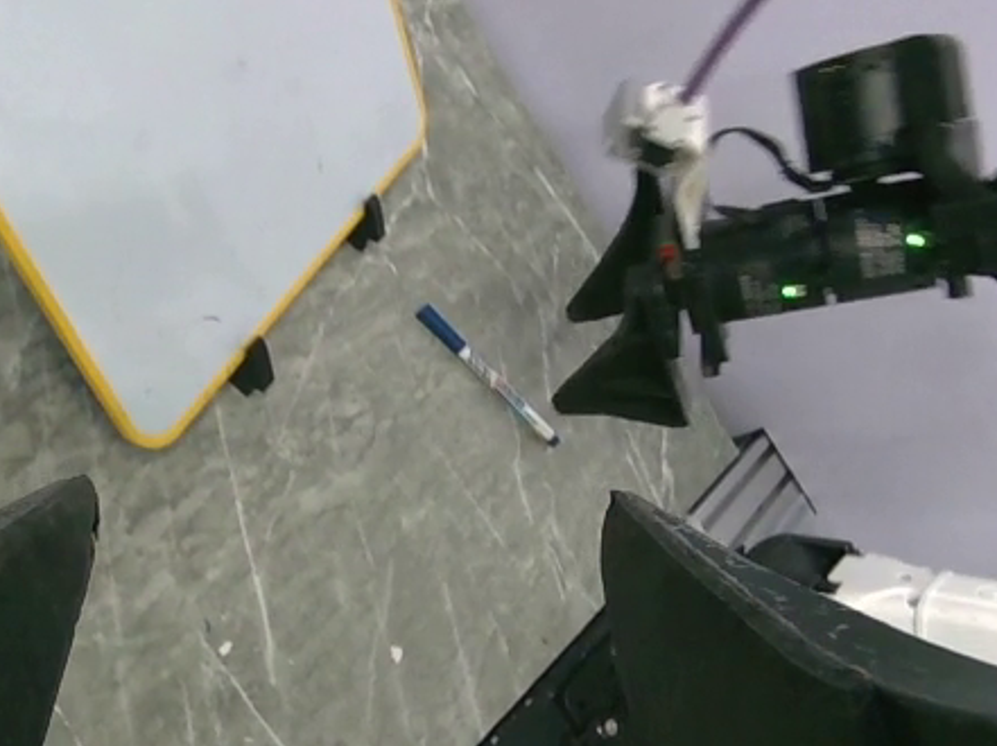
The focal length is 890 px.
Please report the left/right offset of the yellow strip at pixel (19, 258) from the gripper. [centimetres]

Left by 14.7 centimetres.

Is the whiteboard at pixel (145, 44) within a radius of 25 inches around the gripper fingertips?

Yes.

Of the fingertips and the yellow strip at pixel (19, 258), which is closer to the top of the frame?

The yellow strip at pixel (19, 258).

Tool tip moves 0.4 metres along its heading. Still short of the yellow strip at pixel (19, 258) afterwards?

No.

